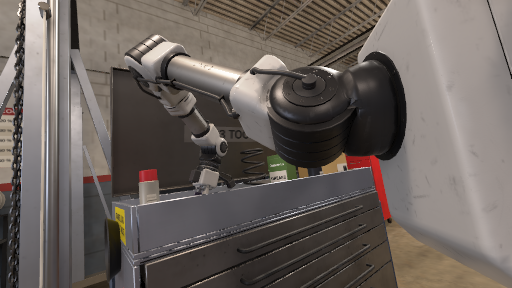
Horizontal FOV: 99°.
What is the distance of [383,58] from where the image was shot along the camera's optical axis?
231 mm

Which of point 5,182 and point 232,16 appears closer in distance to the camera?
point 5,182

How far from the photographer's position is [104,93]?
3598mm

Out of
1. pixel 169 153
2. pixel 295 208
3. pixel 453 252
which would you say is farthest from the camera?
pixel 169 153

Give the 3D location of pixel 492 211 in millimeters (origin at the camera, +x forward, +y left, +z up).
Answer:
(143, -155, -44)

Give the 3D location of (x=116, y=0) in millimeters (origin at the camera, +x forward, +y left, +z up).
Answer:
(3990, 2553, 2626)

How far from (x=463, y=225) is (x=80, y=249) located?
3.690 m

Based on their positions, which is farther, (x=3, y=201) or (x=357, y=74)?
(x=3, y=201)

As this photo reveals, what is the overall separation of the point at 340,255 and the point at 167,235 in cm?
64.4

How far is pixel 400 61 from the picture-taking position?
0.204m

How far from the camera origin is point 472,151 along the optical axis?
14.9cm

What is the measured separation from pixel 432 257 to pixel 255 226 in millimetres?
3011

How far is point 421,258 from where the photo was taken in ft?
8.381

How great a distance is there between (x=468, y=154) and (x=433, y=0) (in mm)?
118

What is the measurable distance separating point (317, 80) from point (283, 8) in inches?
218.64

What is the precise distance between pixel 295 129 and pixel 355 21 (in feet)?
24.509

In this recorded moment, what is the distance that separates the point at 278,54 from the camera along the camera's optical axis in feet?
21.174

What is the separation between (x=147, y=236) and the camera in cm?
46.9

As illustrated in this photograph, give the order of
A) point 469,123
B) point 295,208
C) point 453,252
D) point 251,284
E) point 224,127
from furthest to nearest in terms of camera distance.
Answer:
point 224,127
point 295,208
point 251,284
point 453,252
point 469,123

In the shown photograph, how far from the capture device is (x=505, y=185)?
14.4 centimetres

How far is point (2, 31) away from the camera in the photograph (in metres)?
3.009

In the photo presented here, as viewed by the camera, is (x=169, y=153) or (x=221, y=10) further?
(x=221, y=10)

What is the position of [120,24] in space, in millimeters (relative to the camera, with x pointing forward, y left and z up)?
(3953, 2457, 2167)
